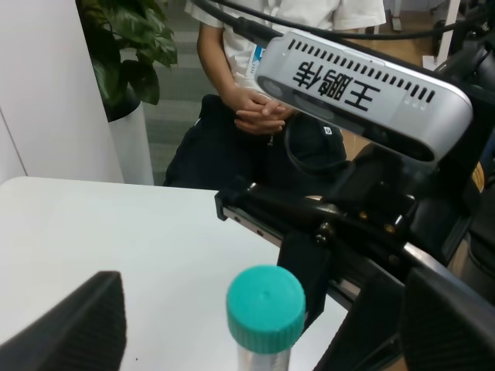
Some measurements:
From the wrist cam's point of view, where is the cap at 265,307 relative to the gripper's aim, horizontally and vertically, in cm? Number only. Positive means left and down.
[+0.0, +0.1]
